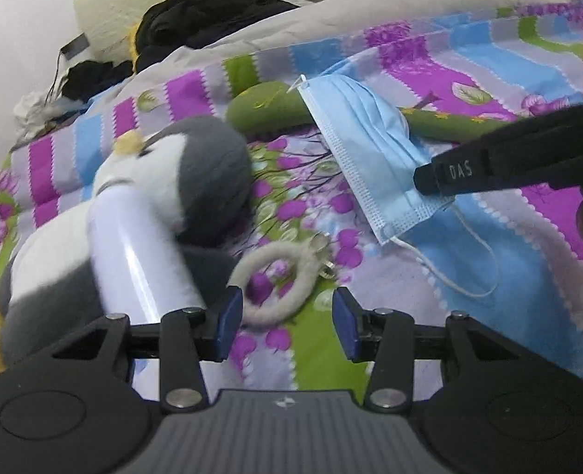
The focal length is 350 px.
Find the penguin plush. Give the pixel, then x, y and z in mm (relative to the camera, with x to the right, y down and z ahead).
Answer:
(195, 173), at (-77, -51, 270)

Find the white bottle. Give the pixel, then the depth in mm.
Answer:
[140, 262], 198 mm

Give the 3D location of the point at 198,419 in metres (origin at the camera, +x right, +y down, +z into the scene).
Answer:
(-0.016, 0.032, 0.053)

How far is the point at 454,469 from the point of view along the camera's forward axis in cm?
4.0

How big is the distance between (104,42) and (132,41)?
25.4 cm

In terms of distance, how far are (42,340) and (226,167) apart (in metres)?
0.205

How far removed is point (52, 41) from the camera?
140.5 cm

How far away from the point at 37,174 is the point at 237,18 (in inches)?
23.36

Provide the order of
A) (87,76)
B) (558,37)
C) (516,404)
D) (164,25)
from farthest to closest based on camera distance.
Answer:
(87,76), (164,25), (558,37), (516,404)

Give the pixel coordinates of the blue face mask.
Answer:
(369, 155)

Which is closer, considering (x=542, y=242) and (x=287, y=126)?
(x=542, y=242)

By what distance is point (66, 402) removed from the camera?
0.050 meters

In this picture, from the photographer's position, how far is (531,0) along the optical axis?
433 mm

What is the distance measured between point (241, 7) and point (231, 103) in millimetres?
484

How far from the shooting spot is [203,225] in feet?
0.914

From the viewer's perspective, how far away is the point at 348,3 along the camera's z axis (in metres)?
0.494

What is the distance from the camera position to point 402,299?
0.221 m

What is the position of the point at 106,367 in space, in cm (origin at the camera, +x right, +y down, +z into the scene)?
(-4.1, 3.0, 6.6)

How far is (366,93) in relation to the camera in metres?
0.254

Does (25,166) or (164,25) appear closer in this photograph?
(25,166)
